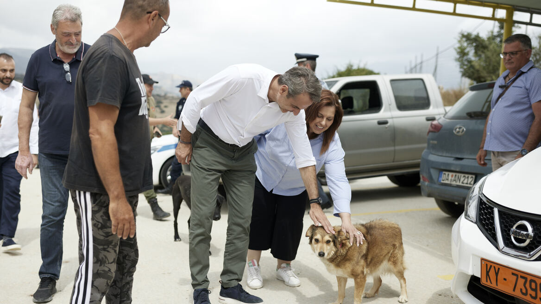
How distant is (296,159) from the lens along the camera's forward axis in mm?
3334

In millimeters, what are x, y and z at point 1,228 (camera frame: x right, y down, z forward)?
(-2861, 809, 4715)

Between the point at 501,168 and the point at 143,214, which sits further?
the point at 143,214

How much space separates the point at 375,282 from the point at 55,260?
2576 mm

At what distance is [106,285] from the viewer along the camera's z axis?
2.24 m

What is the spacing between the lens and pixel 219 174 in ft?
10.7

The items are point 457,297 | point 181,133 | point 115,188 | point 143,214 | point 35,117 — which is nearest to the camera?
point 115,188

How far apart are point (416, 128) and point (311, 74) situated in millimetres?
5147

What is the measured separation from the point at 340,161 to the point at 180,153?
48.5 inches

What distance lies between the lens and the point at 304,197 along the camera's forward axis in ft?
12.6

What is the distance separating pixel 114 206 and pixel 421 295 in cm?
265

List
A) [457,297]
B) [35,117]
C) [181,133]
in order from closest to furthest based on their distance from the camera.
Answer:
1. [457,297]
2. [181,133]
3. [35,117]

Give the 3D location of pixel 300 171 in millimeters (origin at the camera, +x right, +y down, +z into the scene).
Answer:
(227, 150, 3373)

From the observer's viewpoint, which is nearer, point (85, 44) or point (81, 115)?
point (81, 115)

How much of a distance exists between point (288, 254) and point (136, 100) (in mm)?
2169

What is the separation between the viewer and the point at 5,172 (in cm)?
470

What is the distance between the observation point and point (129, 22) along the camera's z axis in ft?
7.15

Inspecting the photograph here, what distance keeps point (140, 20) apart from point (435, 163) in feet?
14.4

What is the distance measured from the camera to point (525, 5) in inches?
258

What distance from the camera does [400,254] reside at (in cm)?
349

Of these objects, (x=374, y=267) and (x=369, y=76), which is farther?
(x=369, y=76)

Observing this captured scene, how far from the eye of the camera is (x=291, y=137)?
130 inches

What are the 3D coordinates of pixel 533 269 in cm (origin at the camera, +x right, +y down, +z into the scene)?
(131, 58, 221)
